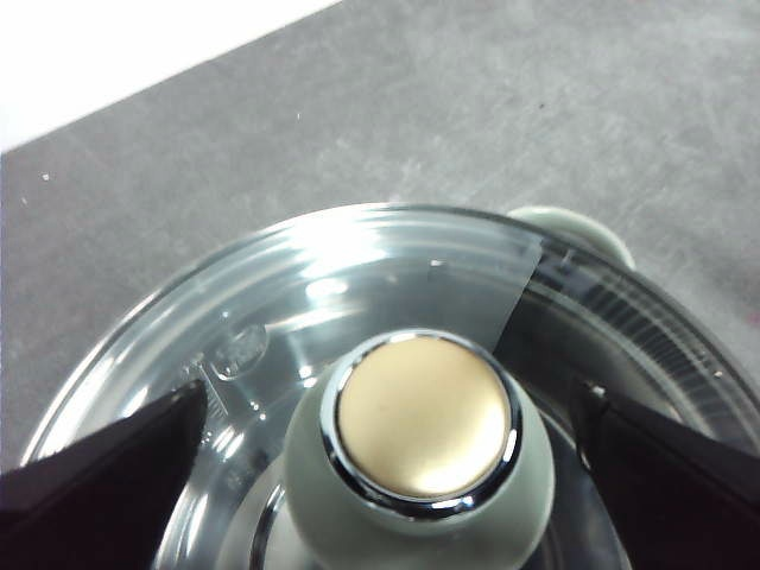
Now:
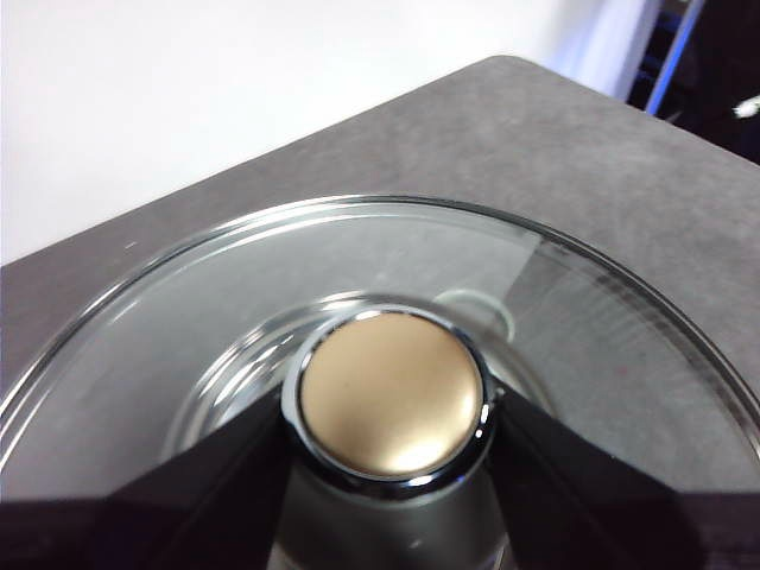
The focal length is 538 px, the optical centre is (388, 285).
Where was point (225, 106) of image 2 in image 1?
out of view
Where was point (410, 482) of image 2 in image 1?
moved
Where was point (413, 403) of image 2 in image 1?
moved
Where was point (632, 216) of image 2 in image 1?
[730, 108]
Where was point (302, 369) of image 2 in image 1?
moved
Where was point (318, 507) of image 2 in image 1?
moved
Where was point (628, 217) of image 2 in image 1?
[726, 110]
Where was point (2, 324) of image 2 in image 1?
out of view
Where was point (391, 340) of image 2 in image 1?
moved
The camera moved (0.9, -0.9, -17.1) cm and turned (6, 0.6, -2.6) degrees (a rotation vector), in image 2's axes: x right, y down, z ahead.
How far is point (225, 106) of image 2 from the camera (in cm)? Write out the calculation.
Same point in image 1: out of view, so can't triangulate
Depth by eye: about 68.2 cm
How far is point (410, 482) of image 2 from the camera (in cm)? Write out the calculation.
Same point in image 1: it moved, so can't triangulate
Depth by eye: about 9.0 cm
